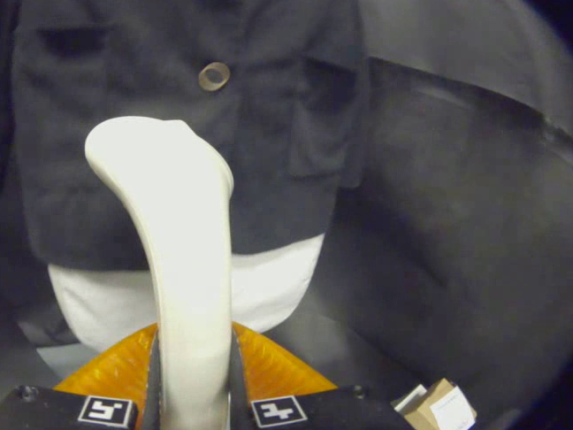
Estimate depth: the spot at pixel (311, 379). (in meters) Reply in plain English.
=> Close to 0.087 m.
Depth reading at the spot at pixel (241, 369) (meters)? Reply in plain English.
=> Approximately 0.089 m.
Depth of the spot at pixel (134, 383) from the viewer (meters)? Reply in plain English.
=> Close to 0.069 m.
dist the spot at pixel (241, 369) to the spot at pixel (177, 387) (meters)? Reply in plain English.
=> Approximately 0.026 m.
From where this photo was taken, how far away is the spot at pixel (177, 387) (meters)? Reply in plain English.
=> It's roughly 0.082 m from the lens.
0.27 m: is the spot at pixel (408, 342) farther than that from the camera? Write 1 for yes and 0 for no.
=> 1
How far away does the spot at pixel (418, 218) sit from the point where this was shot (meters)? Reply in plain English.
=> The camera is 0.515 m from the spot at pixel (418, 218).
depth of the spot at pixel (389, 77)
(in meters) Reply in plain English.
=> It's roughly 0.461 m from the lens.
